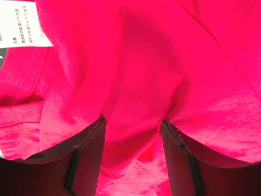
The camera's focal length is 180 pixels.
In a straight line, how far is the care label at column 15, row 25 from the fingertips?
Answer:
approx. 10.9 centimeters
